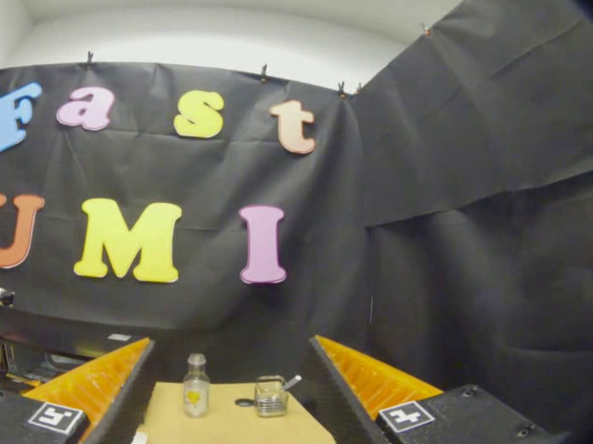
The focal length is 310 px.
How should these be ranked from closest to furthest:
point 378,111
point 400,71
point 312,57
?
point 400,71 → point 378,111 → point 312,57

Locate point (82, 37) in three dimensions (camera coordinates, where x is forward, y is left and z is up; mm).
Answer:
(1252, 1330, 1476)

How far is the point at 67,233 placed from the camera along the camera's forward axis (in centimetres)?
77.0

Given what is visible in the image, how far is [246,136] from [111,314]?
2.964 feet

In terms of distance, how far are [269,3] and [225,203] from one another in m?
2.439

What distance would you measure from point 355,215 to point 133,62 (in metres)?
1.254

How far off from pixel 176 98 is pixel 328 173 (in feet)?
2.377

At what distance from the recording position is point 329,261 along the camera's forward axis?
1.138 m

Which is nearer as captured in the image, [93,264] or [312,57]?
[93,264]

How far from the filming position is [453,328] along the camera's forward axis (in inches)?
29.67

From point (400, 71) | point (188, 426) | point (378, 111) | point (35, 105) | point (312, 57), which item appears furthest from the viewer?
point (312, 57)

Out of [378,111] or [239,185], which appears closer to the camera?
[239,185]

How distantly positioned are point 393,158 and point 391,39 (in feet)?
8.456

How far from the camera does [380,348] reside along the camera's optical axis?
3.266ft

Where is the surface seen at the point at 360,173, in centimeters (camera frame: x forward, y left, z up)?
(130.6, -29.3, 24.0)

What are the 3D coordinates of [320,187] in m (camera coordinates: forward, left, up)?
(1.212, -0.101, 0.157)

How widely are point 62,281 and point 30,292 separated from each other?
0.444 feet

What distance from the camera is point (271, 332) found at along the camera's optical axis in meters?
0.980

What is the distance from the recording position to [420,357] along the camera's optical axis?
0.821m

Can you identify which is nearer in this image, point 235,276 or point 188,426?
point 188,426

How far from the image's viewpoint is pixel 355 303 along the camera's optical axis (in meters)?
1.123

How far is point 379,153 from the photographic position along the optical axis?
1233 mm

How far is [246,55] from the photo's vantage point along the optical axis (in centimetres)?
166.5
